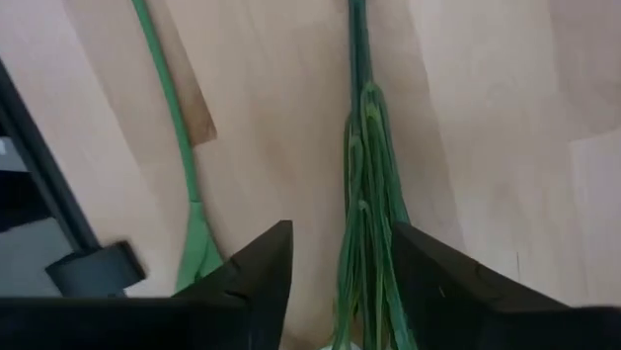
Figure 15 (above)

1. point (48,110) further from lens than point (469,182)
yes
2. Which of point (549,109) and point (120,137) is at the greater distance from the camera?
point (120,137)
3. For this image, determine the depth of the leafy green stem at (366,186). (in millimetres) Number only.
133
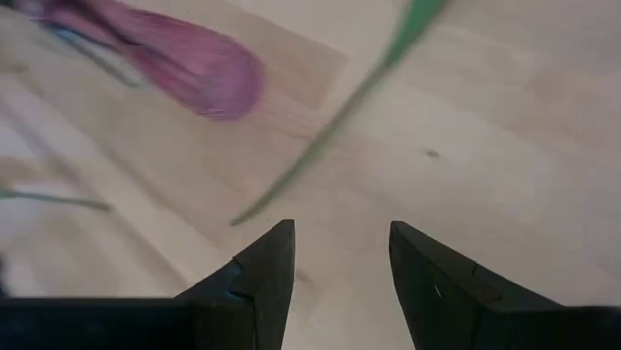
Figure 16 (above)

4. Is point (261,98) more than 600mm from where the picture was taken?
no
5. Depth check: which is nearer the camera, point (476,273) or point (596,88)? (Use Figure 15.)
point (476,273)
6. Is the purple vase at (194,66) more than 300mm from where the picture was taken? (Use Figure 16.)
no
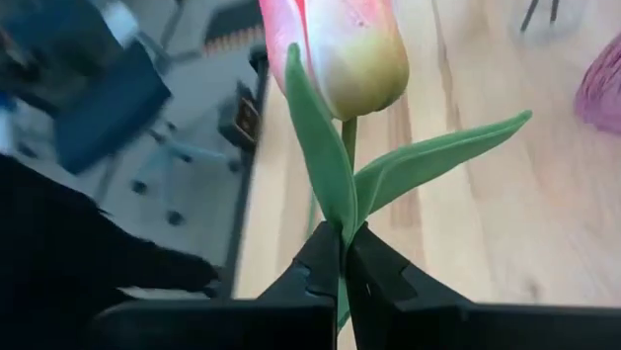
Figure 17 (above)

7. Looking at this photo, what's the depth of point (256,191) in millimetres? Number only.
367
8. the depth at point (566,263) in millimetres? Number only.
223
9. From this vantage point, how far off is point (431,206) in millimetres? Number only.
280
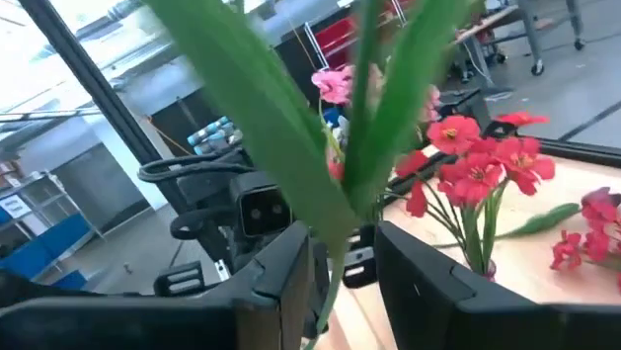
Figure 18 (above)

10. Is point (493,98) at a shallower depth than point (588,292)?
no
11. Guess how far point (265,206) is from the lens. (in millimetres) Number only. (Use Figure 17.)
351
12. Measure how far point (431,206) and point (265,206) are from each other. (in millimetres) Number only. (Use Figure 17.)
171
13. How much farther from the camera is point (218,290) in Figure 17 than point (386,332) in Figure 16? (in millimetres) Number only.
117
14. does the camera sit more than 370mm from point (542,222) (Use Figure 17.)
no
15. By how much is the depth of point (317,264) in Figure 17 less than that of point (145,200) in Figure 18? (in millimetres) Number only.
4863
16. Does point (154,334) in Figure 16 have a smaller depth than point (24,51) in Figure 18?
yes
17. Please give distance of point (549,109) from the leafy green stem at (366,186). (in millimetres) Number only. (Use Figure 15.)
76
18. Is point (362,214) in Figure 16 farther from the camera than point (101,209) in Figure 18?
no
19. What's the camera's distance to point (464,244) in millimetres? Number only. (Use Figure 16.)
199
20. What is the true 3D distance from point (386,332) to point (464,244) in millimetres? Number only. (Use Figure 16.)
79
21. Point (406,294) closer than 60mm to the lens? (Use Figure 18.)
no
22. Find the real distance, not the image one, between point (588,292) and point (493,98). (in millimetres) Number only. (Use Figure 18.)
3444
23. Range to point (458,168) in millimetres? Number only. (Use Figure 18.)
245
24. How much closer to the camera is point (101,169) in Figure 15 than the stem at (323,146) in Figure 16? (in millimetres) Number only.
85
